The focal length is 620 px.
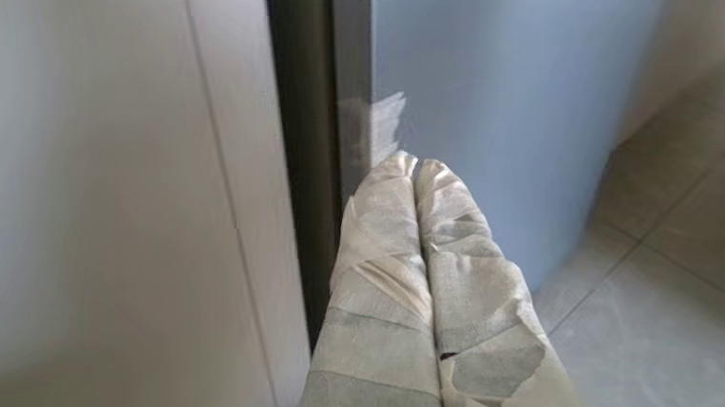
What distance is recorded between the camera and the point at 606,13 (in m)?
0.792

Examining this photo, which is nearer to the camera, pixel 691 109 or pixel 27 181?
pixel 27 181

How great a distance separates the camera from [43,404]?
21.56 inches

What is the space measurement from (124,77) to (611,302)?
1.083 m

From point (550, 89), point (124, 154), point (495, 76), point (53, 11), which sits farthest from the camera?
point (550, 89)

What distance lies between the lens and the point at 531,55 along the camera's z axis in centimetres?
69.5

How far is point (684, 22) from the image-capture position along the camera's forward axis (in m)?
1.337

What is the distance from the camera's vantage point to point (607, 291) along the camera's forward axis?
1.268 meters

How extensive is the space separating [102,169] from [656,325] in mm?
1094

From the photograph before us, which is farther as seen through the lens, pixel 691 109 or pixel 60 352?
pixel 691 109

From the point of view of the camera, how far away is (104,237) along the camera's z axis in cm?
50.2

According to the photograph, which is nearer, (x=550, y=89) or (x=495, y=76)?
(x=495, y=76)

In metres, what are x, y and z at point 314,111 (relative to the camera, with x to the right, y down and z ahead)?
(-0.046, -0.088, 0.598)

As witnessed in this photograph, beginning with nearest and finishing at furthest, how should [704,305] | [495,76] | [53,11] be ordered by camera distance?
[53,11], [495,76], [704,305]

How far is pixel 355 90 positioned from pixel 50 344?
0.332 meters

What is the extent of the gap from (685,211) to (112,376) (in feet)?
4.252

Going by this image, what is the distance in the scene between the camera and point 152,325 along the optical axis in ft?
1.969

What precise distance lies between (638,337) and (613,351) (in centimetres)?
6.3

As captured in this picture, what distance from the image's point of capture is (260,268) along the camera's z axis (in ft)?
2.235

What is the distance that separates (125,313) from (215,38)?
0.261 meters

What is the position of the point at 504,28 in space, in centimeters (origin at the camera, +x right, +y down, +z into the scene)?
(13.9, -17.3, 62.6)

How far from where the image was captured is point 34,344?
506 millimetres

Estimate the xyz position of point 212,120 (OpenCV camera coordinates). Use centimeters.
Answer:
(-12.6, -6.9, 52.5)
